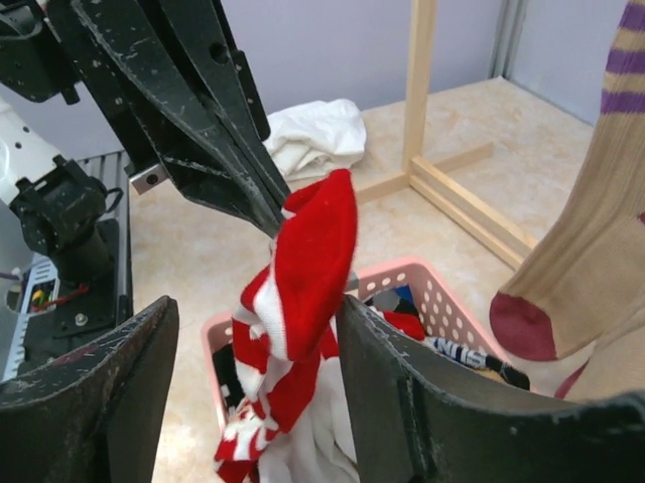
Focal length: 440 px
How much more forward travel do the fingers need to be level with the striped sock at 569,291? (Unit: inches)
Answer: 3.7
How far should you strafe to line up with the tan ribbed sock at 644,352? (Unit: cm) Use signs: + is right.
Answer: 19.5
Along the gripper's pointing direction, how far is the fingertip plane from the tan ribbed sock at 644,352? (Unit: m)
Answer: 0.018
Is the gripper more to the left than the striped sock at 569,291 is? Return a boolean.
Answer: true
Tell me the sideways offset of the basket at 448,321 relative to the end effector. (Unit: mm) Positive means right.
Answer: 156
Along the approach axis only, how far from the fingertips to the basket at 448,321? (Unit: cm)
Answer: 10.6
